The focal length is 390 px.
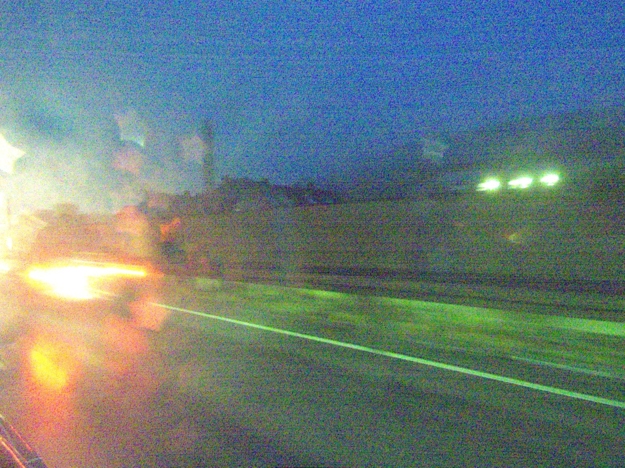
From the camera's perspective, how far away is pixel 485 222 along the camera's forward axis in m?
6.23

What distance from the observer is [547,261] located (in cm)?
568

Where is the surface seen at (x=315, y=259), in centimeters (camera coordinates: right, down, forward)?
(7, 54, 855)

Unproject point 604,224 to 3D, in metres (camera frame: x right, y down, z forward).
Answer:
(3.90, -0.13, 5.23)

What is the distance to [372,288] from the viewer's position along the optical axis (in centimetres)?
656

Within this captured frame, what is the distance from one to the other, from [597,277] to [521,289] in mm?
1273

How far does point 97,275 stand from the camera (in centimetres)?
646

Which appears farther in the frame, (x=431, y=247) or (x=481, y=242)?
(x=431, y=247)

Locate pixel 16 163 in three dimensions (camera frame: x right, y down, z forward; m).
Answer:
(-2.48, -0.57, 3.25)

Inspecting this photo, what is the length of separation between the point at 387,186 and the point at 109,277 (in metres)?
5.11

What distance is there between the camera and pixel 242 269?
33.6 feet

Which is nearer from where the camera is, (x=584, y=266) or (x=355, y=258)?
(x=584, y=266)

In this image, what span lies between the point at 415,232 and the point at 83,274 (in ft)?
18.6

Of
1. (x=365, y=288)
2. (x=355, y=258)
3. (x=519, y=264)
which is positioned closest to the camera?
(x=519, y=264)

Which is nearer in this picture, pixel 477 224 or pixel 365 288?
pixel 477 224

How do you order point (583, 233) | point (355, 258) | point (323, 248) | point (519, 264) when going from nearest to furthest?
point (583, 233) < point (519, 264) < point (355, 258) < point (323, 248)

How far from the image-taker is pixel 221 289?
33.8 feet

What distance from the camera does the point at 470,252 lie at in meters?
6.40

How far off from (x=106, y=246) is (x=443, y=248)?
5.67 metres

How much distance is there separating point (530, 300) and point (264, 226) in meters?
6.23

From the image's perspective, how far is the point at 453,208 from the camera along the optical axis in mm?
6559

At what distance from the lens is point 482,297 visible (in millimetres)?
5367

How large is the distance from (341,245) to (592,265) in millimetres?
4257
